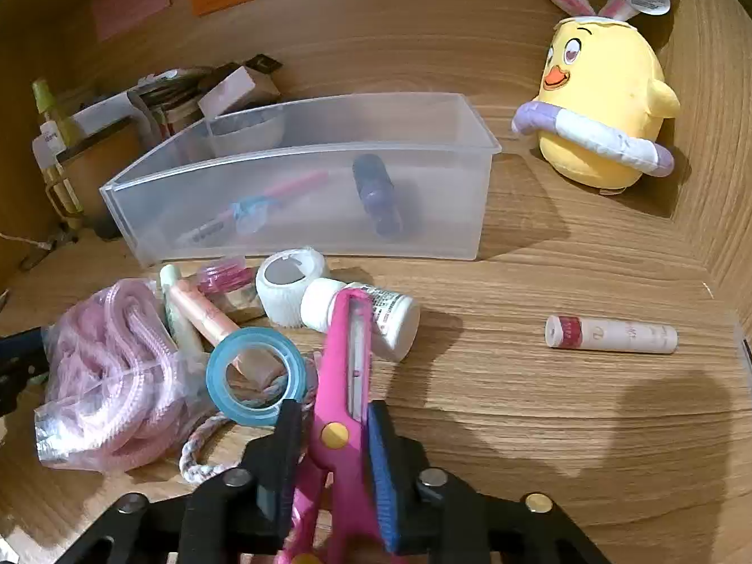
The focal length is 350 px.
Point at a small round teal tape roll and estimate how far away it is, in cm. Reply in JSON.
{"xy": [250, 337], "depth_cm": 13.3}
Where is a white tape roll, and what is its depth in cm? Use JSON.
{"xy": [284, 276], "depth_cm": 18.1}
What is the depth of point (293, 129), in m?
0.297
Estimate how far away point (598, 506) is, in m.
0.089
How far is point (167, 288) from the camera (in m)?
0.200
